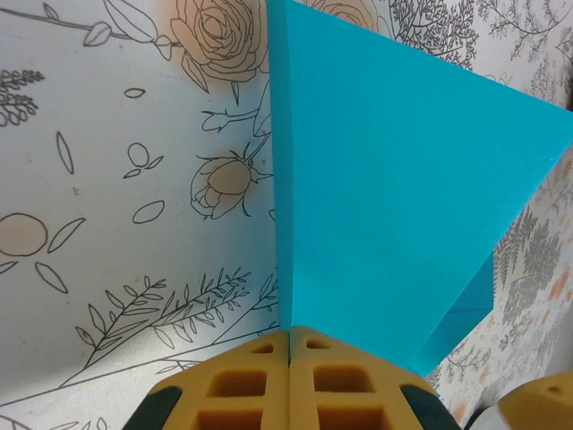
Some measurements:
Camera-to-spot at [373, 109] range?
Maybe 8.7 centimeters.
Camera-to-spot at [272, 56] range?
Maybe 9.3 centimeters.
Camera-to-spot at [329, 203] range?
Maybe 9.7 centimeters.
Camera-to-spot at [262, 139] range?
Maybe 10.2 centimeters.
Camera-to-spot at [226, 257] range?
Maybe 10.4 centimeters.
